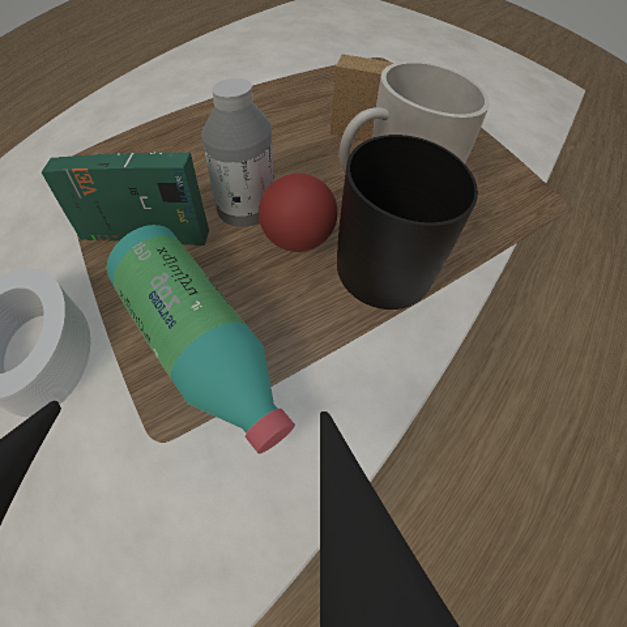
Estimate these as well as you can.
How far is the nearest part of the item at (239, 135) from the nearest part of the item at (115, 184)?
about 0.7 inches

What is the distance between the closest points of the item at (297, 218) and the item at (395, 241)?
about 0.2 inches

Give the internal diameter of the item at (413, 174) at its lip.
about 3.4 inches

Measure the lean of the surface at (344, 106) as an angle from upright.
about 0°

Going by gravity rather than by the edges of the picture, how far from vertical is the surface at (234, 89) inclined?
about 89°

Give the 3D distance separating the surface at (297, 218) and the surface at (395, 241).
about 3.4 inches

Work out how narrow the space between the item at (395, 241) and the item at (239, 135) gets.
about 2.9 inches

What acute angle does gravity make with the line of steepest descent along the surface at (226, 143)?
about 30°

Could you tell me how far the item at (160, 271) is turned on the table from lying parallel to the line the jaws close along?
about 50°

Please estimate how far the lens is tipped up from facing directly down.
about 29°

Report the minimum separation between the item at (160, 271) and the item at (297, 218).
about 2.4 inches

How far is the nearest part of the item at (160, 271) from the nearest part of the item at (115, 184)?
about 0.7 inches

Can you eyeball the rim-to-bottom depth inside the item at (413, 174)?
about 4.1 inches

